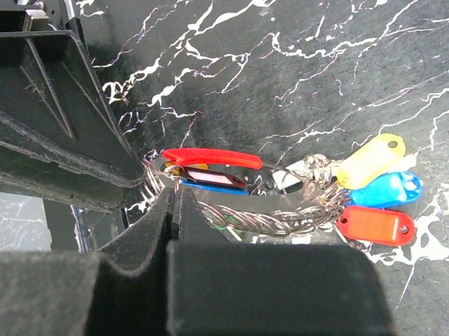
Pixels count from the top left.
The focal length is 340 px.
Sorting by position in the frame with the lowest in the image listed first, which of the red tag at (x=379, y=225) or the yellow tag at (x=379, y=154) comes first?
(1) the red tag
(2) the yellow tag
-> 1
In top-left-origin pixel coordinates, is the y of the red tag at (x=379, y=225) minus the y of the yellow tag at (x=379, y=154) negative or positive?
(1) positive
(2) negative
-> 1
